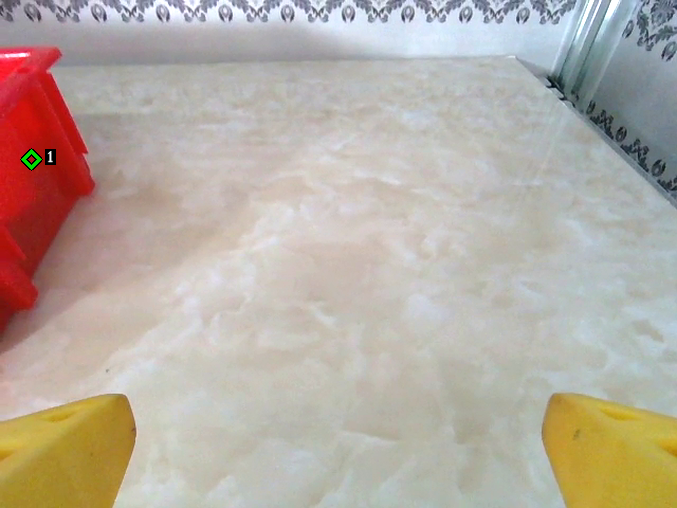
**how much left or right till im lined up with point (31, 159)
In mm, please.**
left 155

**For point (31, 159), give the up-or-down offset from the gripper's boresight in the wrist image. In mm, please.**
up 27

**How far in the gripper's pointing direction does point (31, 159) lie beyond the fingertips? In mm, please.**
141

